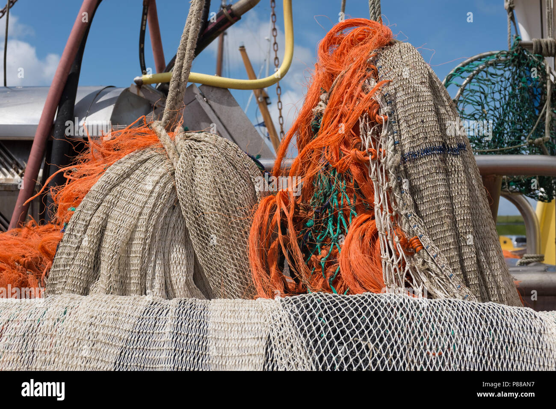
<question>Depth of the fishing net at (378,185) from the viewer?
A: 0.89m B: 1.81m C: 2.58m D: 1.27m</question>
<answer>B</answer>
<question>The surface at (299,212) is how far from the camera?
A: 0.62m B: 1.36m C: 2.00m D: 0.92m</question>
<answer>C</answer>
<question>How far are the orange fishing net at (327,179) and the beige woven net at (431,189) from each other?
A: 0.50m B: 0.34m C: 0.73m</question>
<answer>B</answer>
